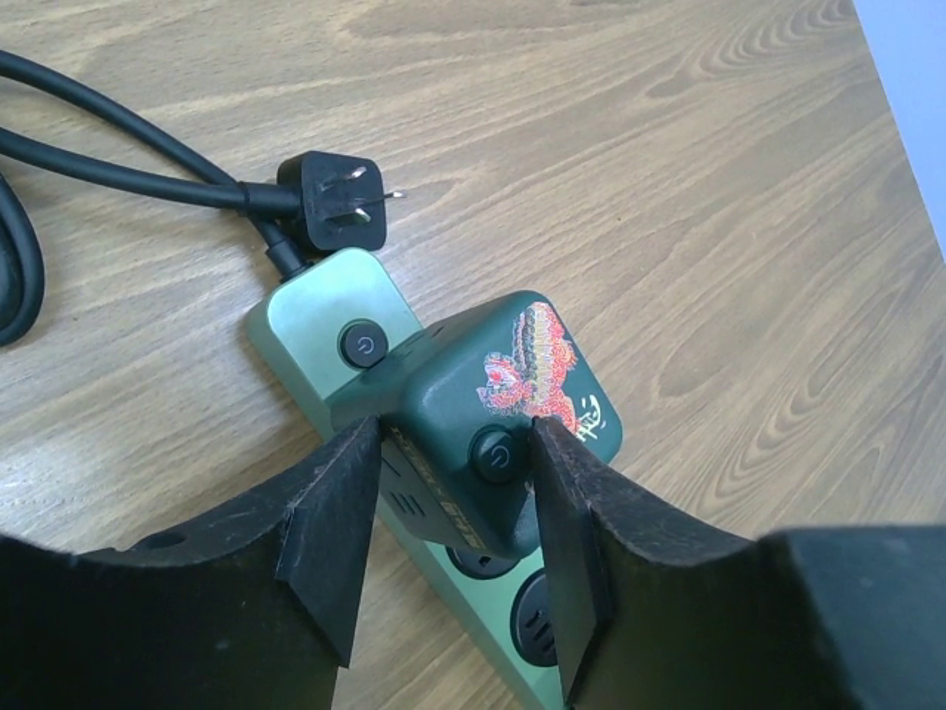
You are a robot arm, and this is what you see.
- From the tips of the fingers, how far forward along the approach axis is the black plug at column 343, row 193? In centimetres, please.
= 9.1
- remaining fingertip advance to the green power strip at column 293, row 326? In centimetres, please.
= 4.3
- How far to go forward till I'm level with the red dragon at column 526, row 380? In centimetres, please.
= 0.9
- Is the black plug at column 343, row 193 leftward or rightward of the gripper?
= left
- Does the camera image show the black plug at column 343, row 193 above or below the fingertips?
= above
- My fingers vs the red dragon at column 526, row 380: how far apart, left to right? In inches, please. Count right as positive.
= 0.7
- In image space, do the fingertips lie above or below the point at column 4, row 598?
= above
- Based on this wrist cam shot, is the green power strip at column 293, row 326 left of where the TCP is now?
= yes
